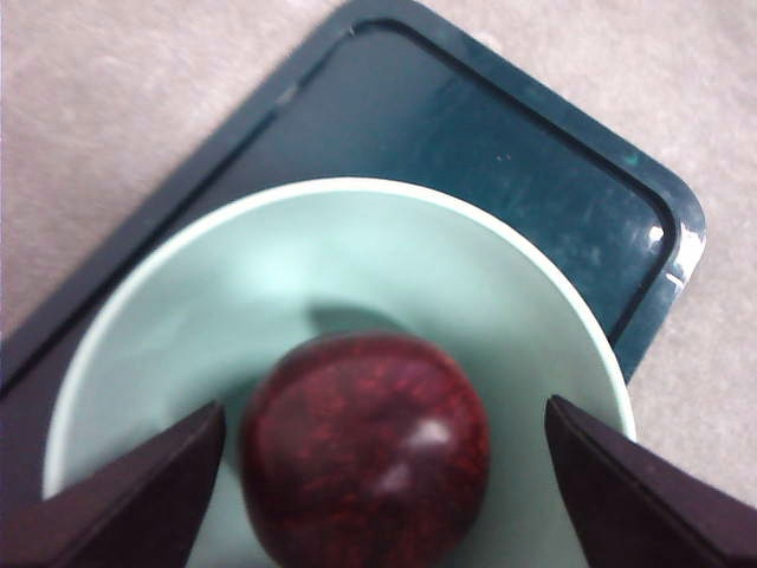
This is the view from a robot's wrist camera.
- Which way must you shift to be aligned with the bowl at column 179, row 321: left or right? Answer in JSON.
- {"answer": "left"}
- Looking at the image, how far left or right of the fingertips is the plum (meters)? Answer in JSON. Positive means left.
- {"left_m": 0.005}
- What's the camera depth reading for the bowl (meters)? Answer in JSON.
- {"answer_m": 0.133}
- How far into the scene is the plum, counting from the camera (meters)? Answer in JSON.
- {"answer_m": 0.104}
